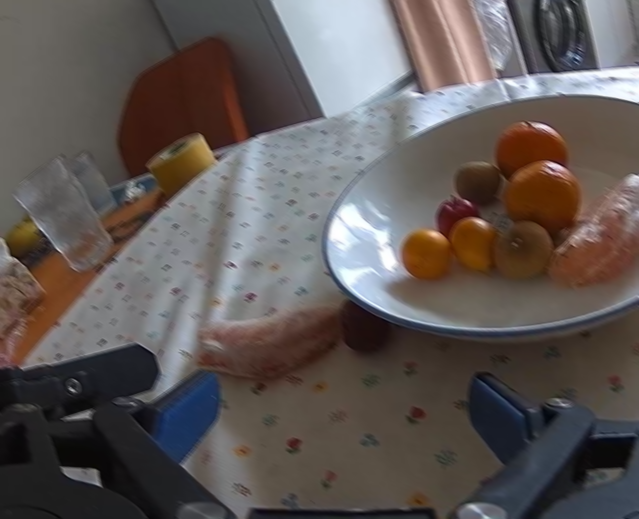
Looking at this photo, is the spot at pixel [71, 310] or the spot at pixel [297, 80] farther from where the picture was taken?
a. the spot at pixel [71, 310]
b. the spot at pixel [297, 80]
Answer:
b.
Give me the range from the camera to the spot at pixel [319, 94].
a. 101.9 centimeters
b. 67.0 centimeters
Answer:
a.
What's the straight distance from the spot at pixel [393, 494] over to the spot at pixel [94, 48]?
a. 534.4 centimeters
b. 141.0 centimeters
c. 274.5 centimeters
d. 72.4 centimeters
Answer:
b.
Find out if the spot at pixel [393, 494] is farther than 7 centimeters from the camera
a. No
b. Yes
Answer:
b.
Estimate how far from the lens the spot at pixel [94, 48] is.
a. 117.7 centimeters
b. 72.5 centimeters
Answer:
a.
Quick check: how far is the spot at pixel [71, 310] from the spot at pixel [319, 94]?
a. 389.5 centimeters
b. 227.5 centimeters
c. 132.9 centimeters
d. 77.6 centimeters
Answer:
d.
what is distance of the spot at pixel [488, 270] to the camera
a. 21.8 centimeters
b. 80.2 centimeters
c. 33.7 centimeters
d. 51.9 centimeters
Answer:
a.
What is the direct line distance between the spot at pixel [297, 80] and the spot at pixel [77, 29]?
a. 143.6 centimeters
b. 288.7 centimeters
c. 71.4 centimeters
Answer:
c.
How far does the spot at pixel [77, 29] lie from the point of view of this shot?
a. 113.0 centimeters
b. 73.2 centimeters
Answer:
a.
